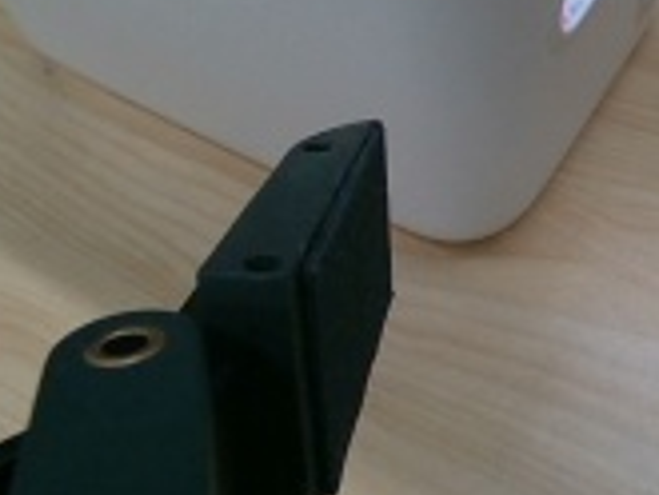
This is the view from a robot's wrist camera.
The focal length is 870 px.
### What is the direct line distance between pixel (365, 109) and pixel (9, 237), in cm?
About 16.9 cm.

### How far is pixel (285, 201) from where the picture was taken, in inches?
About 3.4 in.

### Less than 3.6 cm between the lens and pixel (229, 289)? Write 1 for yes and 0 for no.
0

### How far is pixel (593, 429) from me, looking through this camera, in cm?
About 27.6 cm.

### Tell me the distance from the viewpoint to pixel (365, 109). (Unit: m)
About 0.261 m.

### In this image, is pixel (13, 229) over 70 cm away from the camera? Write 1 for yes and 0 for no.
0

